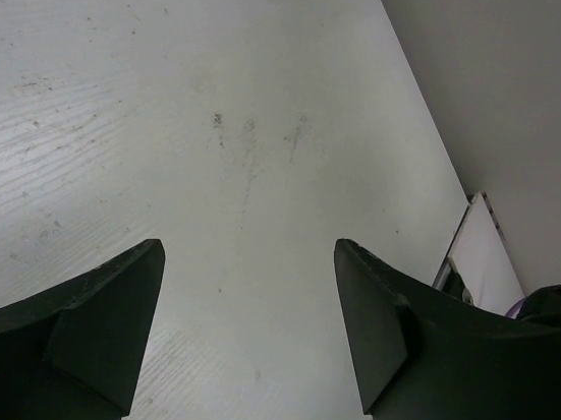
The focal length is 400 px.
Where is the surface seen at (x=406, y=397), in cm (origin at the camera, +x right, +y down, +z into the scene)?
(2.5, 3.7, 7.9)

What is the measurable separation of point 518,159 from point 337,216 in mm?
388

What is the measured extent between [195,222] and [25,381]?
0.182 meters

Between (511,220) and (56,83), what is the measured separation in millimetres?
659

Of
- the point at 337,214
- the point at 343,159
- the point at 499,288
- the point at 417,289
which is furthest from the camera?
the point at 499,288

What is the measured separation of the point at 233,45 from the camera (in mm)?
301

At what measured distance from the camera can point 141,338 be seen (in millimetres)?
124

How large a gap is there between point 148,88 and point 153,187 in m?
0.063

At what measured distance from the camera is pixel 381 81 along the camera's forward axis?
0.476 meters

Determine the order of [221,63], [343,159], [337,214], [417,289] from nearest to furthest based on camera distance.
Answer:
[417,289] → [221,63] → [337,214] → [343,159]

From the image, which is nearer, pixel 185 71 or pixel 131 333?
pixel 131 333

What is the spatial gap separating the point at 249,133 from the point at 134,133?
0.094m

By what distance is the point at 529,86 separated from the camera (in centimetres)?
54.2

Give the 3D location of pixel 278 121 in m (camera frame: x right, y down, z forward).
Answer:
(-0.002, -0.072, 0.321)

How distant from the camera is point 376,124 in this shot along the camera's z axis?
0.444m

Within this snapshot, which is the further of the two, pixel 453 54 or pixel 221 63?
pixel 453 54

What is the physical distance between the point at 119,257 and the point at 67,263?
0.277ft

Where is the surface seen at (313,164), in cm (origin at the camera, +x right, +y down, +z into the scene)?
(2.8, -4.0, 34.4)

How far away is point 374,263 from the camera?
0.114m

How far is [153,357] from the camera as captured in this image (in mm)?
207

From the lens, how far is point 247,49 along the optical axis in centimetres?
31.2

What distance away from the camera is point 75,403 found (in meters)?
0.080

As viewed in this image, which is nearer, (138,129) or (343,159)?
(138,129)
